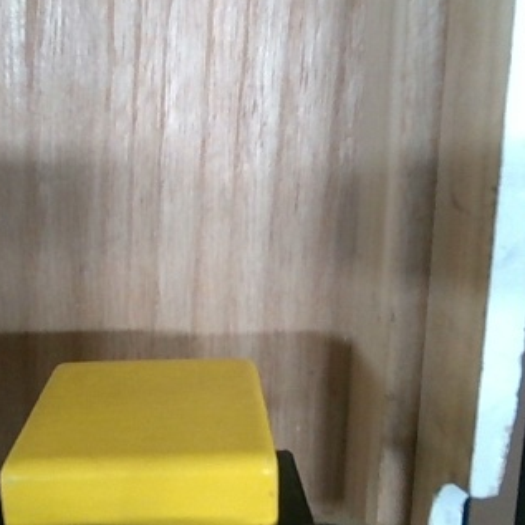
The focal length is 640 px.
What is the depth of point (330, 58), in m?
0.180
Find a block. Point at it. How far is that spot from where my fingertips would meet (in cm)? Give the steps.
Where the fingertips would meet: pixel (155, 481), depth ≈ 16.4 cm
Block: pixel (139, 476), depth ≈ 11.5 cm
Forward = object depth − fingertip depth = 11.5 − 16.4 = -4.9 cm
Right of the fingertips ≈ 0.0 cm
Down from the fingertips ≈ -1.9 cm
Straight-line distance = √(forward² + right² + down²) = √((-4.9)² + 0.0² + (-1.9)²) = 5.3 cm
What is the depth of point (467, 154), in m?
0.134
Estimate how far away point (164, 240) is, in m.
0.192
